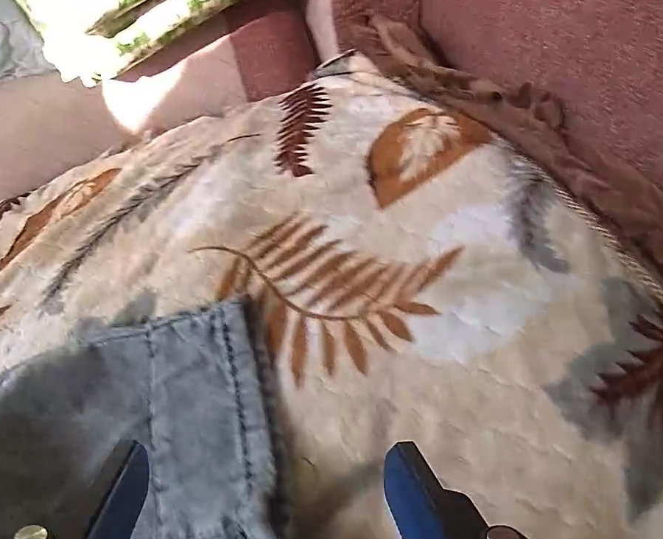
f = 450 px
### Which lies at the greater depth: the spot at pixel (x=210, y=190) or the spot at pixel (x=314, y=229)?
The spot at pixel (x=210, y=190)

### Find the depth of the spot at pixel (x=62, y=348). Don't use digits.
Two hundred eighty-one millimetres

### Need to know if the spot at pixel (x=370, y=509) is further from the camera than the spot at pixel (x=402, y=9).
No

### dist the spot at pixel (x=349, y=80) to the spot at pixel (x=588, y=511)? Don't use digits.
Four hundred ninety-four millimetres

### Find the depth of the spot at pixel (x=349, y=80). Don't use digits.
Five hundred sixteen millimetres

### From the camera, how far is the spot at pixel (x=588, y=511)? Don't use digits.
One hundred sixty-four millimetres

